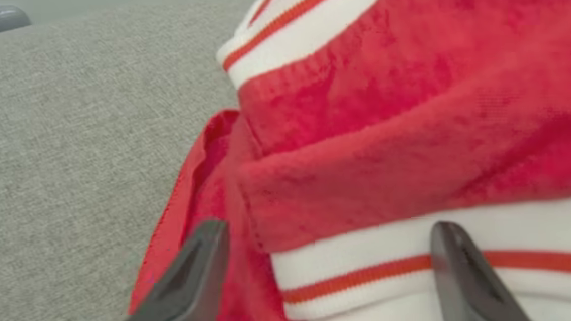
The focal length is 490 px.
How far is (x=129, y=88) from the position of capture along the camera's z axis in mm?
226

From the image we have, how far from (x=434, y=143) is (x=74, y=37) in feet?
0.76

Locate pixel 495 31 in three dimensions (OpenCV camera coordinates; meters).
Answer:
(0.042, -0.025, 0.097)

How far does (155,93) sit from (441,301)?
170 millimetres

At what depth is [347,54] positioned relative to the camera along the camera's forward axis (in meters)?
0.11

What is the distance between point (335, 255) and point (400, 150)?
0.085ft

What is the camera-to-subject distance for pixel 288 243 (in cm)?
10.3

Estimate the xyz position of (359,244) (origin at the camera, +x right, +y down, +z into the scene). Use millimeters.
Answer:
(16, 18, 101)

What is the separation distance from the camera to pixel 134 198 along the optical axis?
176 millimetres

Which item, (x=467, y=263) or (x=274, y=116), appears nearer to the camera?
(x=467, y=263)

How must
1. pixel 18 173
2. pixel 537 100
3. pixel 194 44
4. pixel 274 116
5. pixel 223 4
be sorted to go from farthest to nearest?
pixel 223 4 > pixel 194 44 > pixel 18 173 > pixel 274 116 > pixel 537 100

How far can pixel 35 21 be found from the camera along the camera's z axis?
561 millimetres

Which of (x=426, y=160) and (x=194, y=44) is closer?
(x=426, y=160)

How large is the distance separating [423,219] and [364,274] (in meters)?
0.02

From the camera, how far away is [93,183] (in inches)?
7.10

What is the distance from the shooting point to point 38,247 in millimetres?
159

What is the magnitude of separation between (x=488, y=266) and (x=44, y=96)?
20.2 centimetres

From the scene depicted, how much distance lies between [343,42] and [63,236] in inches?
4.43

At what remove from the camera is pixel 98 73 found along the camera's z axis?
235mm

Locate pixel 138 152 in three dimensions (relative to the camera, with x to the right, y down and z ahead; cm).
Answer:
(-5.7, -0.3, 19.3)

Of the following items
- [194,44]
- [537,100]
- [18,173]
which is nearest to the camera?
[537,100]

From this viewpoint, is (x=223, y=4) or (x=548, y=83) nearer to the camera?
(x=548, y=83)

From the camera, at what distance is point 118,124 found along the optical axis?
20.6 centimetres
